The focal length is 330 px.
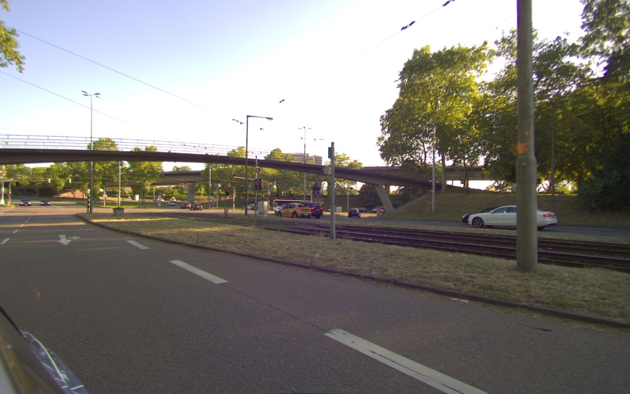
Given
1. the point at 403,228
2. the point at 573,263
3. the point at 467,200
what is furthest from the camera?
the point at 467,200

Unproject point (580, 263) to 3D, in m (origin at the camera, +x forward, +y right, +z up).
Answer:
(6.93, 5.73, -1.40)

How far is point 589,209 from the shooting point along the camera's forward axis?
27333mm

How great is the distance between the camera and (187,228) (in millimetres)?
16622

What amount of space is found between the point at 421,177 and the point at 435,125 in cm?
1089

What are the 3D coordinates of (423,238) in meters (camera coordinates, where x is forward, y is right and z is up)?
(11.58, 4.01, -1.47)

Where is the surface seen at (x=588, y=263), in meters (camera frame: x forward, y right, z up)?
(6.87, 5.84, -1.38)

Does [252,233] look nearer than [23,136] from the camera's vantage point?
Yes

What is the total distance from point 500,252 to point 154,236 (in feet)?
39.6

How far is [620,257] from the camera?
7615mm

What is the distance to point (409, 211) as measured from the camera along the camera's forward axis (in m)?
42.6

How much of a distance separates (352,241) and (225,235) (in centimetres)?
509

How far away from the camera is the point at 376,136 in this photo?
2327 inches

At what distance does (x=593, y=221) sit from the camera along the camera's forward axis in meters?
24.4

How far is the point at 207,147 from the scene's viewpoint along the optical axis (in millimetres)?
36382

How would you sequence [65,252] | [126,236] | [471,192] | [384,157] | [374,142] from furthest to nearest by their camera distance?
[374,142] > [384,157] > [471,192] > [126,236] > [65,252]

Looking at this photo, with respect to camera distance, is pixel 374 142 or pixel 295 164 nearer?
pixel 295 164

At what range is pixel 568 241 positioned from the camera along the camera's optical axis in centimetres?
1113

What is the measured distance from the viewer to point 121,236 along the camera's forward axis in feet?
46.6

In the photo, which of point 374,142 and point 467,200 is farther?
point 374,142

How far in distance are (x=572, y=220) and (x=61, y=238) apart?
81.0ft

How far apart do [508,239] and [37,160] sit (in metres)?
39.1

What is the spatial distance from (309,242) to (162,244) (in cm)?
537
